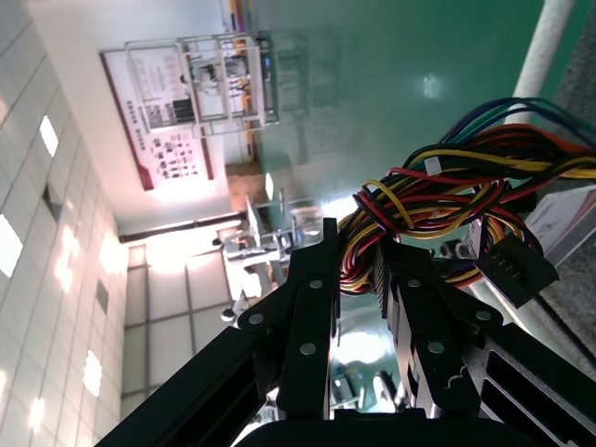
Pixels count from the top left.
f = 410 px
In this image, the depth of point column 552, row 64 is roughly 19.3 inches.
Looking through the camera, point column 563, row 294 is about 21.8 inches away.
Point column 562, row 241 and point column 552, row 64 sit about 9.1 inches from each other.
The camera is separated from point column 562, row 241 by 20.4 inches.
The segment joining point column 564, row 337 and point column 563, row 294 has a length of 2.6 inches.
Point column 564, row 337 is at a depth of 22.1 inches.
